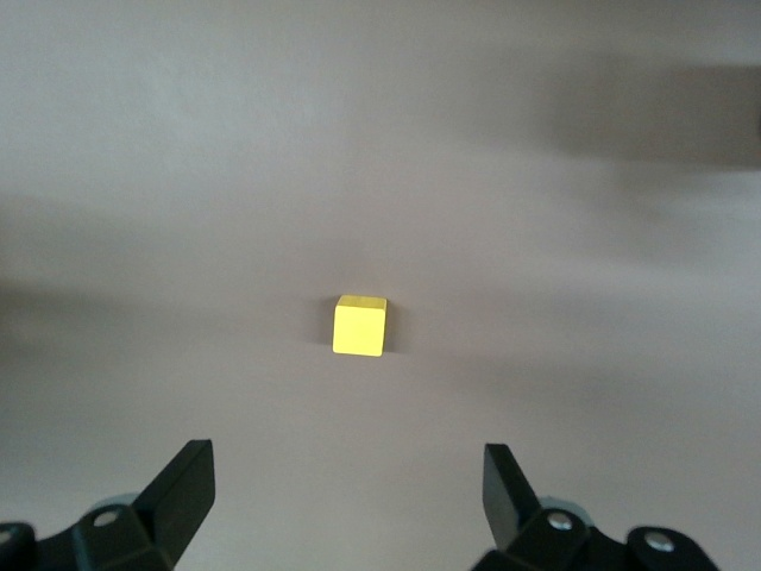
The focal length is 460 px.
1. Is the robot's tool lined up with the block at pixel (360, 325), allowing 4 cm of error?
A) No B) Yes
B) Yes
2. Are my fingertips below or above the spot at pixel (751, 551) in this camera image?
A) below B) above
B) above
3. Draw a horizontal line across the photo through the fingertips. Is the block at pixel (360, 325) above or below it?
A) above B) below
A) above
